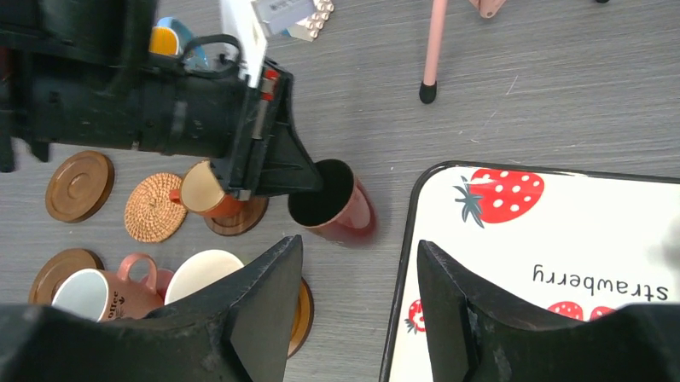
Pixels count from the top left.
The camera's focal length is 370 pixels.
To slide the strawberry tray near <573, 236> away from the centre of the photo, which side of it should you push on, right or left?
Answer: Left
Because of the strawberry tray near <573, 236>, which side of the frame is the risky lane, left or right?
Answer: Right
